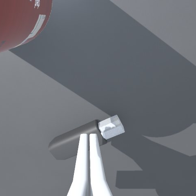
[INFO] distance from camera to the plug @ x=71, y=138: 11.2 cm.
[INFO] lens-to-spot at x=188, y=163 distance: 14.2 cm.
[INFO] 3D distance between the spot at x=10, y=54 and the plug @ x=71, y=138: 6.8 cm.
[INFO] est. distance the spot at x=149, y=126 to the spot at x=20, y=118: 9.7 cm.
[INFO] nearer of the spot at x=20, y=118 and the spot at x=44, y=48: The spot at x=44, y=48.
